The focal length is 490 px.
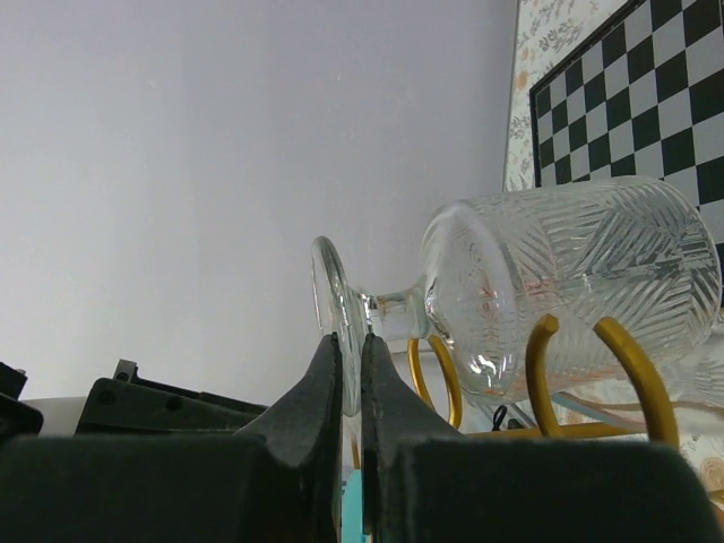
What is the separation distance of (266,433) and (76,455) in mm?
45

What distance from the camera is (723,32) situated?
403 millimetres

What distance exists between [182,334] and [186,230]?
0.635ft

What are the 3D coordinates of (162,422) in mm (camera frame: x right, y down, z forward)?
(-94, 71, 228)

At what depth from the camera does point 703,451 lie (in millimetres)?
449

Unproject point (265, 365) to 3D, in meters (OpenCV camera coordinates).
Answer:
(-0.186, 0.181, 0.934)

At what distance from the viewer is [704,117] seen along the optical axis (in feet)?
1.379

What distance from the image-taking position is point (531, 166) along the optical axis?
29.30 inches

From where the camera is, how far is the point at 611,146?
53.5 cm

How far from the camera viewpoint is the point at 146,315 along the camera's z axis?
876mm

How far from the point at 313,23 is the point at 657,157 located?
1.911 feet

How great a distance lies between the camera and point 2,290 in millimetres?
828

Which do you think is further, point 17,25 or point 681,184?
point 17,25

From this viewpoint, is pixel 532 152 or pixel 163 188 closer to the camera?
pixel 532 152

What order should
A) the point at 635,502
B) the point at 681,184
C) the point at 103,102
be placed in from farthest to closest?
the point at 103,102, the point at 681,184, the point at 635,502

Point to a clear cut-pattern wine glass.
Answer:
(574, 266)

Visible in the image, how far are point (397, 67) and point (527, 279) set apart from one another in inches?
30.84

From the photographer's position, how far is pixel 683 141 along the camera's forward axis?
44.1 cm
